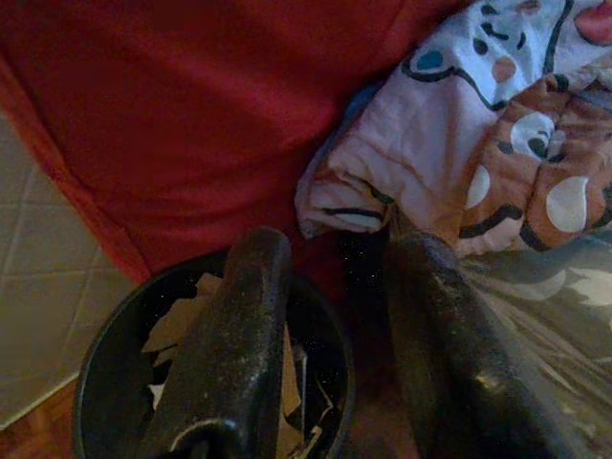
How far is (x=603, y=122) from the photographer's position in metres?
0.318

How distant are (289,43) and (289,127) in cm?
10.9

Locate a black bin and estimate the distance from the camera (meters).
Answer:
[105, 382], 0.435 meters

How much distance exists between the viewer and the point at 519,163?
0.317m

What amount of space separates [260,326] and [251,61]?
24.9 centimetres

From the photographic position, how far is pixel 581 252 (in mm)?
329

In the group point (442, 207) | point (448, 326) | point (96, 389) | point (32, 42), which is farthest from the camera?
point (96, 389)

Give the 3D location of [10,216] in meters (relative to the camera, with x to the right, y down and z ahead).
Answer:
(-0.346, -0.012, 0.448)

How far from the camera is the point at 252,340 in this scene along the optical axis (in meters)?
0.061

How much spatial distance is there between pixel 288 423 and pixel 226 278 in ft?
1.346

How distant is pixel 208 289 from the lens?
50.4cm

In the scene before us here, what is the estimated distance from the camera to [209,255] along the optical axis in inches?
19.01

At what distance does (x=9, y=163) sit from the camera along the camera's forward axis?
0.416 m

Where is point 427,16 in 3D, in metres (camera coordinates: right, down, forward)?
(0.127, -0.220, 0.399)

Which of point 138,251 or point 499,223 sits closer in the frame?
point 499,223

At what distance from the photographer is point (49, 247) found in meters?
0.502

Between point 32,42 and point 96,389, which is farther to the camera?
point 96,389

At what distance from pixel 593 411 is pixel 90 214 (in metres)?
0.523
